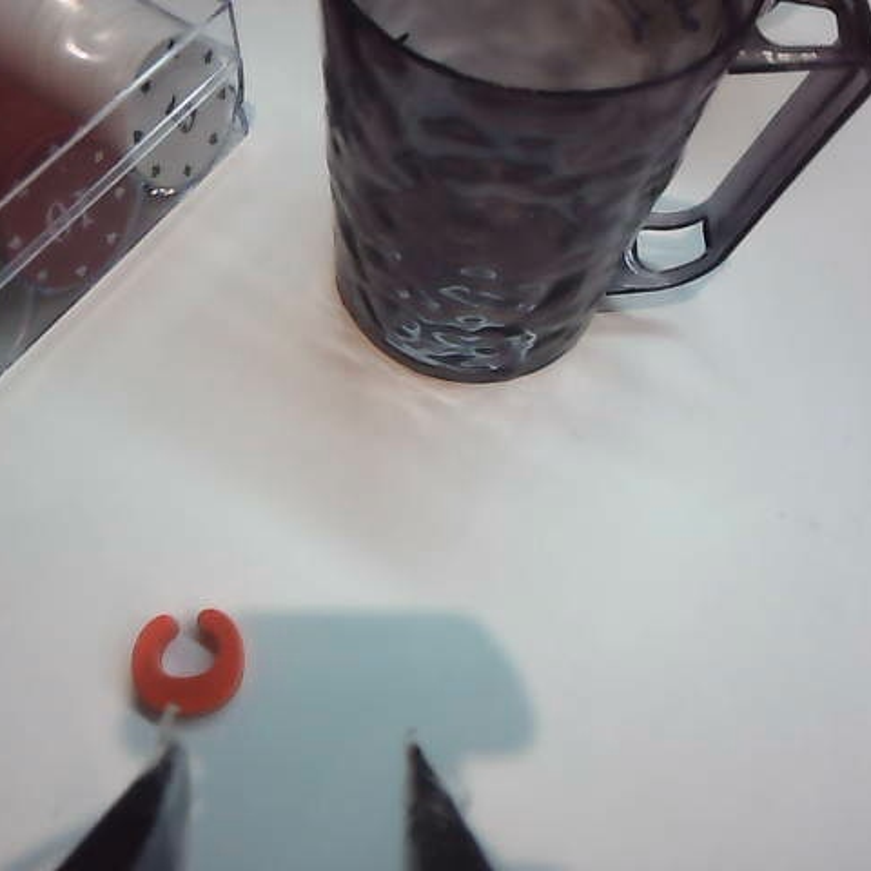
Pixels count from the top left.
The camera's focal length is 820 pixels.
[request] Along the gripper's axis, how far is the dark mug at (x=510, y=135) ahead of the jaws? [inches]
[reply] 3 inches along the approach axis.
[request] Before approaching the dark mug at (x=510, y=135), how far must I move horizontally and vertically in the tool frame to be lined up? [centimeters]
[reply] Go 3 centimeters to the right and 5 centimeters up.
